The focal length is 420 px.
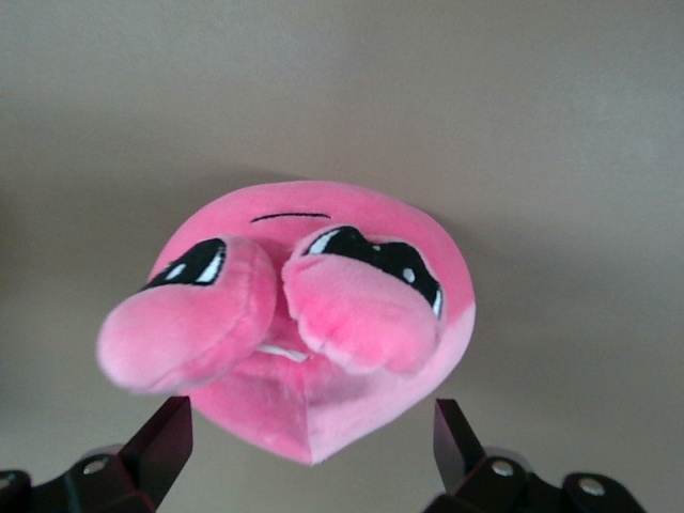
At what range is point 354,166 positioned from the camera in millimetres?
281

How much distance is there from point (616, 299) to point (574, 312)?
0.100ft

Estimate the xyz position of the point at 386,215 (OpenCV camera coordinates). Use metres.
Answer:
(0.020, -0.020, 0.197)

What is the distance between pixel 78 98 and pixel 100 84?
19mm

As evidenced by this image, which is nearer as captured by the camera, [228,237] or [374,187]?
[228,237]

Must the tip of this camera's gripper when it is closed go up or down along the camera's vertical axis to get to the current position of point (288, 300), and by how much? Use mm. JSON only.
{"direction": "up", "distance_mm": 46}

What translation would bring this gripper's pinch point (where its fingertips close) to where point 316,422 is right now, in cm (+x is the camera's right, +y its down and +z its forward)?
(-0.1, 1.1, 1.3)

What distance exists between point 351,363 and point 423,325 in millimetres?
25

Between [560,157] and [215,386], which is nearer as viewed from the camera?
[215,386]

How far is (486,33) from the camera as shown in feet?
0.833

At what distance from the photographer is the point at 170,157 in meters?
0.285

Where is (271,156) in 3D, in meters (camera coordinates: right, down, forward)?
(-0.050, -0.069, 0.282)

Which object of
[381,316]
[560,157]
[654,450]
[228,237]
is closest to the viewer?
[381,316]

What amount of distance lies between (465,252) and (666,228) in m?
0.139

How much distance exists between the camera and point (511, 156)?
27.5 centimetres

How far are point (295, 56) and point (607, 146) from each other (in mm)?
212

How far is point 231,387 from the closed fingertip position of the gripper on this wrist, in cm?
4.1

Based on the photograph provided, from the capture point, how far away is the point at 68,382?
344mm

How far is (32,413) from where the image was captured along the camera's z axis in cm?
35.6

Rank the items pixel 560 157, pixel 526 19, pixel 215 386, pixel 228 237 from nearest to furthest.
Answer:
pixel 228 237
pixel 215 386
pixel 526 19
pixel 560 157

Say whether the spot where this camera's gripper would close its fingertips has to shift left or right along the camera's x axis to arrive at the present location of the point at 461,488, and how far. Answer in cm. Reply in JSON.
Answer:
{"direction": "right", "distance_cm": 3.8}

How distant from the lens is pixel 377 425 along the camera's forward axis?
0.204 meters

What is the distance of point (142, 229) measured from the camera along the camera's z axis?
0.301 m

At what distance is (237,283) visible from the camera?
0.416ft

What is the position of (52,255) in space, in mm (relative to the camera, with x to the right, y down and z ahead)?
(-222, -2, 311)

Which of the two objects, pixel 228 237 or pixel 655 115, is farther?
pixel 655 115

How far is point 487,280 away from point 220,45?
9.52 inches
